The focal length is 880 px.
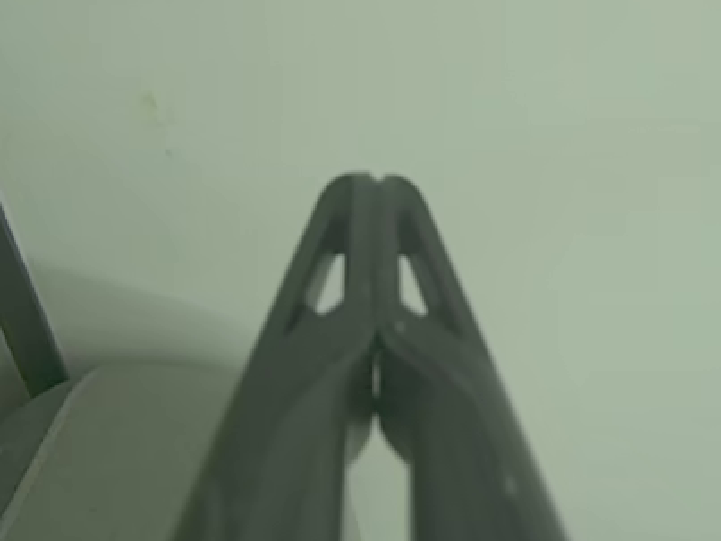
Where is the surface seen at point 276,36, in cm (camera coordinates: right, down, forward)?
(-6.1, -17.5, 63.2)

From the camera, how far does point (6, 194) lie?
743mm

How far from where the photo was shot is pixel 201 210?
0.733m

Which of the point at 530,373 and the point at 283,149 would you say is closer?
the point at 283,149

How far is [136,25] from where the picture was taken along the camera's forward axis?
636mm

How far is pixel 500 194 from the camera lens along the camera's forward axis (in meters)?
0.697

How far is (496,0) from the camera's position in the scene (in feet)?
1.971

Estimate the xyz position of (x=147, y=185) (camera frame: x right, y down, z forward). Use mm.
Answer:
(-175, -72, 722)

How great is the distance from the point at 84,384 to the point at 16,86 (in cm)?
31.0

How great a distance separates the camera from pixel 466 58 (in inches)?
24.79

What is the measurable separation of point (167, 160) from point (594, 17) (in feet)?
1.154

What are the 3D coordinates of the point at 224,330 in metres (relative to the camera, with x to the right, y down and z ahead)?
(-0.122, 0.052, 0.806)

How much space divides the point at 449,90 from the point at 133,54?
0.243 metres

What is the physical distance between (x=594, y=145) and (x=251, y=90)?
0.268 m

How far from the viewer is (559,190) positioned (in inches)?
27.17

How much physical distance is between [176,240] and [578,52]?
0.370 metres

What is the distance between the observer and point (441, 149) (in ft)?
2.220

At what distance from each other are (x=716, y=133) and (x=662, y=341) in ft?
0.670

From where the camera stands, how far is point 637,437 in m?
0.841

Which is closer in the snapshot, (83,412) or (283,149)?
(283,149)
